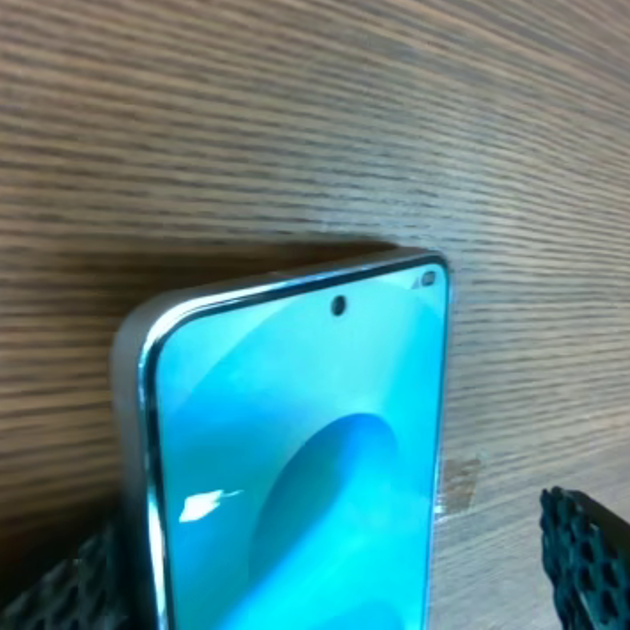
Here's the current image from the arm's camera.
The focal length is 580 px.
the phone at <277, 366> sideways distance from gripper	1.2 centimeters left
